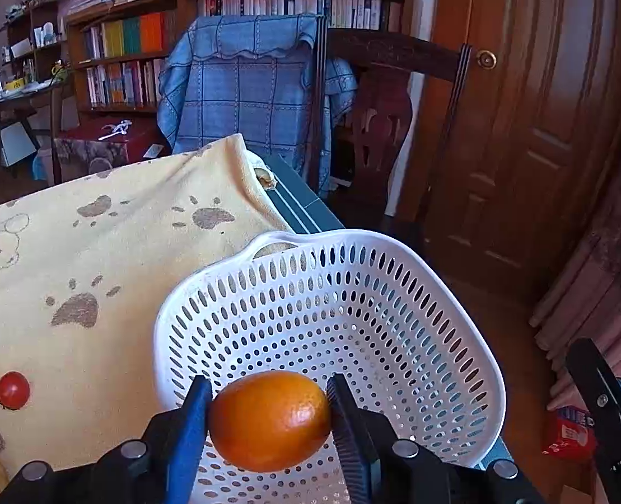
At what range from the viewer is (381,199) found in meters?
1.02

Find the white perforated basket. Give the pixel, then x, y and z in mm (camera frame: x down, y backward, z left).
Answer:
(407, 341), at (59, -222, -67)

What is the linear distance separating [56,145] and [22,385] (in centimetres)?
153.2

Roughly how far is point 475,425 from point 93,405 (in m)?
0.24

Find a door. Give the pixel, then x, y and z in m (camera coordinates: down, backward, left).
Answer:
(536, 112), at (-0.519, -0.963, -0.811)

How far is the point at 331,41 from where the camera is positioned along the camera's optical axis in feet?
2.64

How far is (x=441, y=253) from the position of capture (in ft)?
4.69

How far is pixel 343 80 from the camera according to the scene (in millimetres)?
863

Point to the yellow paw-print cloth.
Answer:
(60,274)

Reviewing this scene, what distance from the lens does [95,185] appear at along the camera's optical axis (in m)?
0.37

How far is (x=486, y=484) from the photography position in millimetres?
61

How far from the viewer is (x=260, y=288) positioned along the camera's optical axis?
21.6 centimetres

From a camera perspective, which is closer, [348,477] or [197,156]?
[348,477]

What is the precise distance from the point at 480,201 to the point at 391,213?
1.246 feet

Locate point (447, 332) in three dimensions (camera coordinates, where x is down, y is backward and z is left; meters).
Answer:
(0.046, -0.194, -0.084)

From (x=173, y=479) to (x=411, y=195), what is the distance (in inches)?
54.79

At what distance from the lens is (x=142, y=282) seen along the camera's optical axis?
269 mm

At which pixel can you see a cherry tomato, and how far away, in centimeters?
(13, 390), 15.8 centimeters

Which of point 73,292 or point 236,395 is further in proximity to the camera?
point 73,292

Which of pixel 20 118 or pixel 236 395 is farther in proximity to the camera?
pixel 20 118

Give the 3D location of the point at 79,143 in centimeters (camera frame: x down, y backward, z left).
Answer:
(-48.5, -114.3, 92.5)
